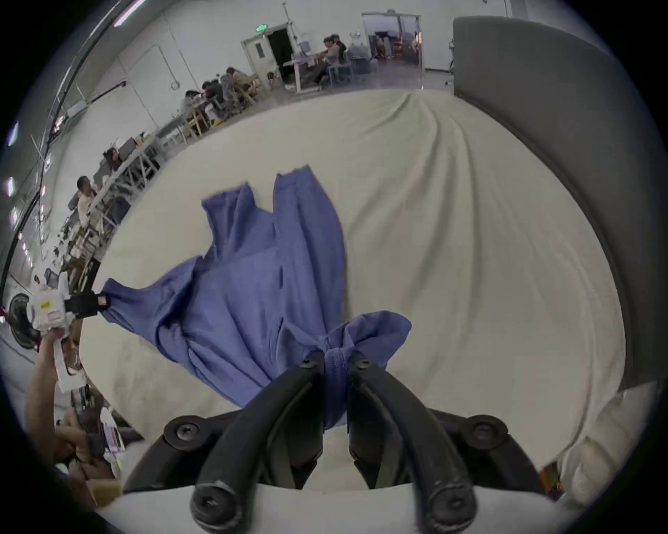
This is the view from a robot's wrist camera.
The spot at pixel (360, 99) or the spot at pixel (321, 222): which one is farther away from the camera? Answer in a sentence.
Between the spot at pixel (321, 222) and the spot at pixel (360, 99), the one that lies farther from the camera is the spot at pixel (360, 99).
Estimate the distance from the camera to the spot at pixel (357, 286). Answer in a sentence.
The spot at pixel (357, 286) appears at a camera distance of 0.250 m.
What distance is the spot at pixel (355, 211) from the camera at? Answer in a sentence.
In this image, the depth of the spot at pixel (355, 211) is roughly 0.314 m.
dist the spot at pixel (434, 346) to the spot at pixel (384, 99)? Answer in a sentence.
The distance separating the spot at pixel (434, 346) and the spot at pixel (384, 99) is roughly 0.919 m.
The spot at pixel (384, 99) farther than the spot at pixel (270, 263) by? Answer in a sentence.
The distance from the camera to the spot at pixel (384, 99) minus the distance to the spot at pixel (270, 263) comes out to 0.412 m.
